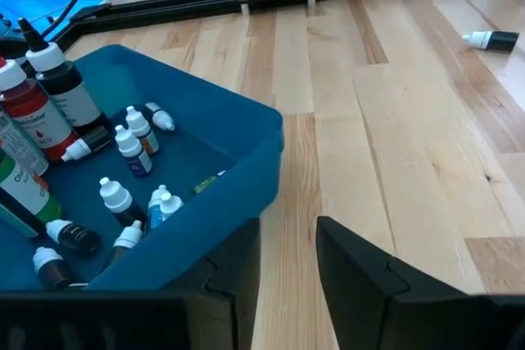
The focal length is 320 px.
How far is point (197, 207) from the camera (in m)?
0.178
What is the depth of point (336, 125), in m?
0.295
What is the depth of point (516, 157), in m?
0.238
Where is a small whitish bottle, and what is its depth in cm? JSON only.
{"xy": [139, 126], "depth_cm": 28.5}
